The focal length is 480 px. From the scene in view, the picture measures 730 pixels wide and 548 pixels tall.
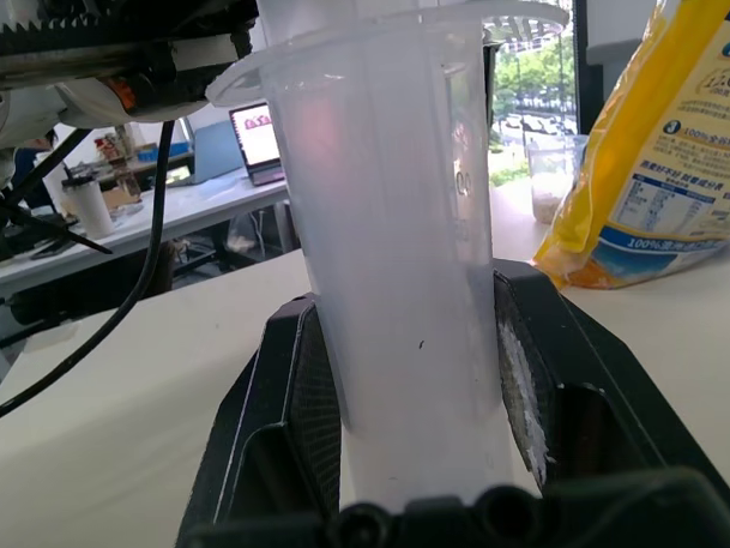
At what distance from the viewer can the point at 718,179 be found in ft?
0.97

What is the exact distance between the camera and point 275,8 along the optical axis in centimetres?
7.5

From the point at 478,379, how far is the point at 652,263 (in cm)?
32.4

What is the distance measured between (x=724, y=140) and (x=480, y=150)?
292 millimetres

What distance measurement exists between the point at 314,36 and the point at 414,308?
45 mm

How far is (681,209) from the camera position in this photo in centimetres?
31.2

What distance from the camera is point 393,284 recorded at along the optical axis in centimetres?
7.9

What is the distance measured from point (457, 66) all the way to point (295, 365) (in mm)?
52

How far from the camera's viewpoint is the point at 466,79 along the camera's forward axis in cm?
7.3

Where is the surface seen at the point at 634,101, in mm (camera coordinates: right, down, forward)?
(168, -107, 293)

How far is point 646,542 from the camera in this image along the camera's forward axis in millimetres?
55

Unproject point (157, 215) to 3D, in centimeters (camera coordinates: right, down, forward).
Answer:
(-11.2, -3.2, 25.4)

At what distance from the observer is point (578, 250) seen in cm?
35.0

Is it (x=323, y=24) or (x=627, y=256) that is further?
(x=627, y=256)

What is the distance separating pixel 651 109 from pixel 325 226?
29.4 cm

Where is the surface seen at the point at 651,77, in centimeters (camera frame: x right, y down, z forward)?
(17.2, -11.8, 28.2)

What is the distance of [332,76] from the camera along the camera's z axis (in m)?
0.07

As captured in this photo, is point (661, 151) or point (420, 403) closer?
point (420, 403)

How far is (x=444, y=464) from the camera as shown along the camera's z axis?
9.0 cm

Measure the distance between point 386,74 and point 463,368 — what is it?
0.05 meters

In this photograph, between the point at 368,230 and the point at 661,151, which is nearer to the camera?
the point at 368,230
